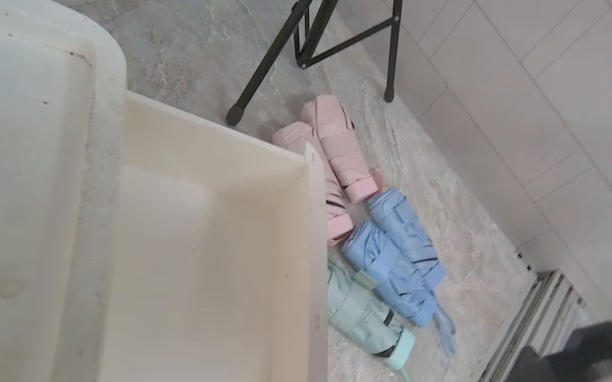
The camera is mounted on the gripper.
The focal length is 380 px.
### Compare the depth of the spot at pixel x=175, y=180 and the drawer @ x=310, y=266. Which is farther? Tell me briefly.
The spot at pixel x=175, y=180 is further away.

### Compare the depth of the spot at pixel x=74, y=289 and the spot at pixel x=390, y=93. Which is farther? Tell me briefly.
The spot at pixel x=390, y=93 is further away.

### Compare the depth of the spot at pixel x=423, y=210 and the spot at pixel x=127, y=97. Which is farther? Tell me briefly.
The spot at pixel x=423, y=210 is further away.

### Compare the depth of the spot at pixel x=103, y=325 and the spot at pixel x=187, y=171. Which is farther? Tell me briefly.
The spot at pixel x=187, y=171 is further away.

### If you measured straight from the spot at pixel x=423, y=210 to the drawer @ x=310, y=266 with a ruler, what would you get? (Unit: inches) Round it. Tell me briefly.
Approximately 17 inches.

